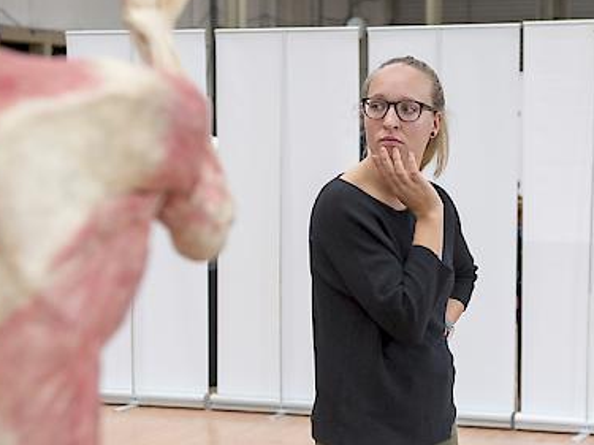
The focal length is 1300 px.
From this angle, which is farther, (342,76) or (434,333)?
(342,76)

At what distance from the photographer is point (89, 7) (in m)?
12.1

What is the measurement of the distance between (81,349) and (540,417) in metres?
5.17

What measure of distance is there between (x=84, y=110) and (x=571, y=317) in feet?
16.7

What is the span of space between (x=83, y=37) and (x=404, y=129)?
4658 mm

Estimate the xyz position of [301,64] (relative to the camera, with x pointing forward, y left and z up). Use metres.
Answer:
(6.44, -0.02, 0.79)

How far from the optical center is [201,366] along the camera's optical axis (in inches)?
266

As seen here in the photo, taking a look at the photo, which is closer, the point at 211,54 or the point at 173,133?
the point at 173,133

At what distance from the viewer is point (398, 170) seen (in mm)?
2217

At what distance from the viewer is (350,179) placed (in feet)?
7.90

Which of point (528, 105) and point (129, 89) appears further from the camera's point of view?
point (528, 105)

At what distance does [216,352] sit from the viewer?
7010 mm

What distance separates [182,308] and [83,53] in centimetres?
147

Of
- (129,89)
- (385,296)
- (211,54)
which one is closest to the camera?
(129,89)

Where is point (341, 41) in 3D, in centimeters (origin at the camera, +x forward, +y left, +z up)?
(636, -22, 89)

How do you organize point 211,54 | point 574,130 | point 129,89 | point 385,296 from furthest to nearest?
point 211,54 → point 574,130 → point 385,296 → point 129,89

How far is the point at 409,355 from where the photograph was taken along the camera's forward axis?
2.39m

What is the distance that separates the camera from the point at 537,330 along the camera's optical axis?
244 inches

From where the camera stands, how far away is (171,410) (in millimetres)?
6743

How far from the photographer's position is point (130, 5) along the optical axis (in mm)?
1509

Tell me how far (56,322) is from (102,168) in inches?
6.2

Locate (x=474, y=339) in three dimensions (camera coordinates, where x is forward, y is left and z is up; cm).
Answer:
(630, -86, -57)

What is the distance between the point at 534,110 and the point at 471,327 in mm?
1090
